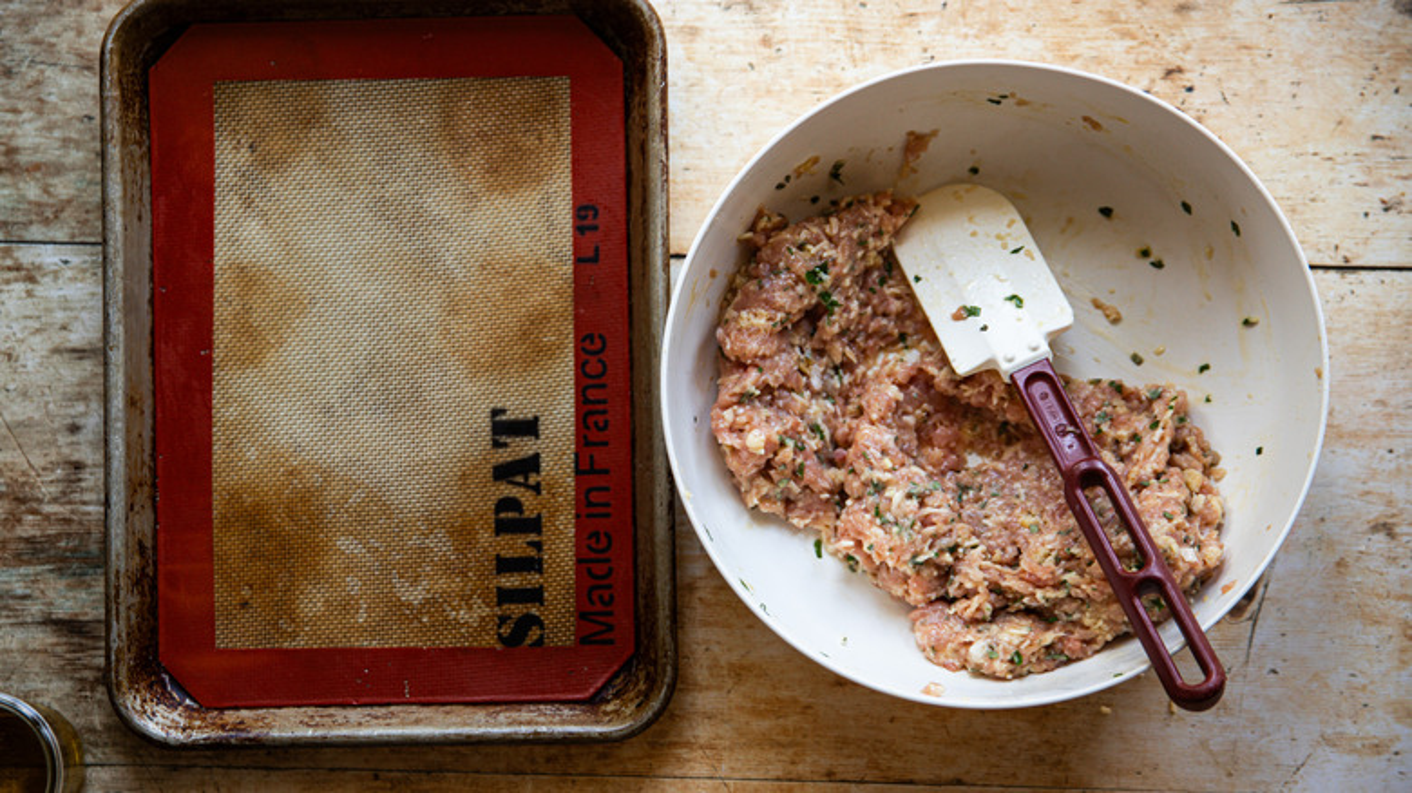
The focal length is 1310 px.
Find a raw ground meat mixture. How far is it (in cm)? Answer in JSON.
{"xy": [936, 453], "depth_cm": 56.2}
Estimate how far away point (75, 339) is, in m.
0.592
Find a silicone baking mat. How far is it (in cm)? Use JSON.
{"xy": [390, 364], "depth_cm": 56.9}
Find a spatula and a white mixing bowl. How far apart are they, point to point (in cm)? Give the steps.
Spatula: at (1014, 337), depth ≈ 53.8 cm
White mixing bowl: at (1166, 317), depth ≈ 56.8 cm
Offset across the image ≈ 7.4 cm
Depth offset = 56.8 − 53.8 = 3.0 cm
Straight-line distance = √(offset across the image² + depth offset²) = √(7.4² + 3.0²) = 8.0 cm
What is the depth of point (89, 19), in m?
0.585
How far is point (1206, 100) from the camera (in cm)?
58.1
